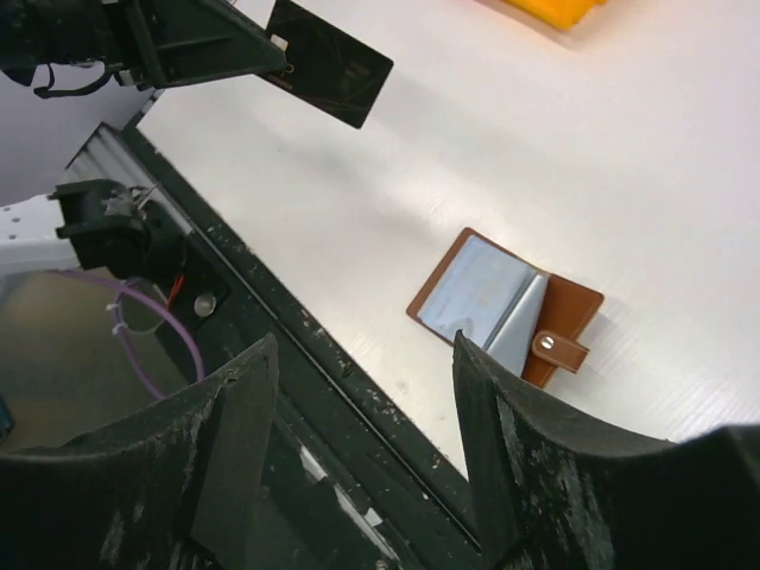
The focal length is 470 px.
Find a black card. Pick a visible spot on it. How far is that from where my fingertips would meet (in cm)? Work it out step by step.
Where the fingertips would meet: pixel (364, 349), depth ≈ 14.9 cm
Black card: pixel (334, 71), depth ≈ 31.2 cm
Ahead = object depth - fingertip depth = 31.2 - 14.9 = 16.3 cm
Right of the fingertips ≈ -2.7 cm
Down from the fingertips ≈ -16.5 cm
Distance = √(ahead² + right² + down²) = √(16.3² + (-2.7)² + (-16.5)²) = 23.4 cm
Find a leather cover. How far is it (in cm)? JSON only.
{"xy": [571, 303], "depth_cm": 36.5}
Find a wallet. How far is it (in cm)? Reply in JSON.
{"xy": [520, 311], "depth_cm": 40.3}
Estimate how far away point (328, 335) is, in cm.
48.8
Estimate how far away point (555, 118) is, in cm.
44.9
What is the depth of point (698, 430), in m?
0.354
